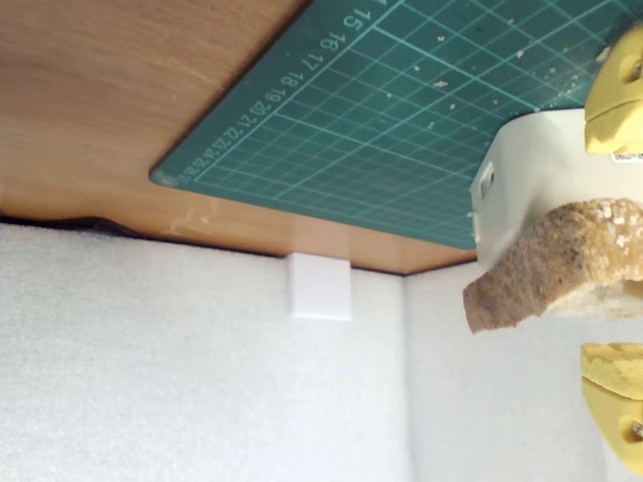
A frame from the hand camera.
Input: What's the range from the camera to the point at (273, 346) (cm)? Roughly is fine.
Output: approximately 50 centimetres
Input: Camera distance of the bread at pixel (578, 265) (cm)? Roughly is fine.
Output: approximately 19 centimetres
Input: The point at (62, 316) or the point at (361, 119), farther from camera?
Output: the point at (62, 316)
